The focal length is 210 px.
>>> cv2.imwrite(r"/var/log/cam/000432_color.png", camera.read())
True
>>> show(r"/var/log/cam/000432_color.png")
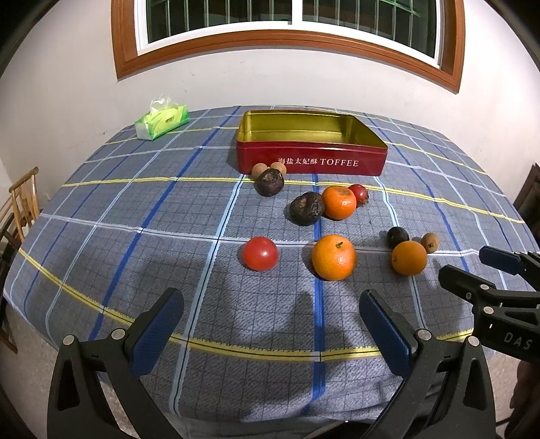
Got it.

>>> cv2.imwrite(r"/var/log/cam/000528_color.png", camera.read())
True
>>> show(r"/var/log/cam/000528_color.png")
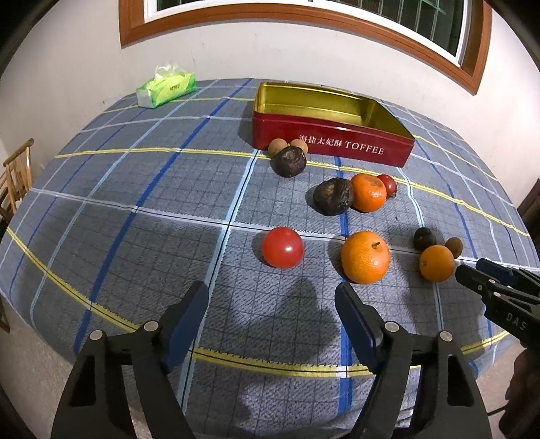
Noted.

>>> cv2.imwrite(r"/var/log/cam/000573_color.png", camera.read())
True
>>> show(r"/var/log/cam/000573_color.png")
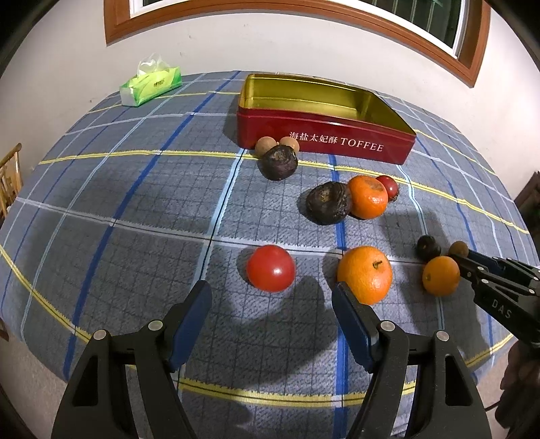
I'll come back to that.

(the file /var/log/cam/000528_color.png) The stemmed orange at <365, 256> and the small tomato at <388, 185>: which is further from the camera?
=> small tomato
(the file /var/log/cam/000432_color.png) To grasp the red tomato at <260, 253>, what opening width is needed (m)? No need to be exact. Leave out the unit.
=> 0.03
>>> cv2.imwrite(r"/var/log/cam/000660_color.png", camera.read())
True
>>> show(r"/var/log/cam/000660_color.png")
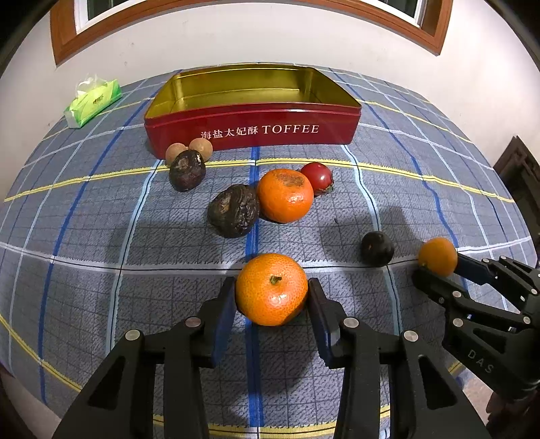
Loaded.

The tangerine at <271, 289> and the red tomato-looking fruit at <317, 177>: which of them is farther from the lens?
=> red tomato-looking fruit
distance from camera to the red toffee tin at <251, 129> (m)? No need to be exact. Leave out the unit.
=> 0.19
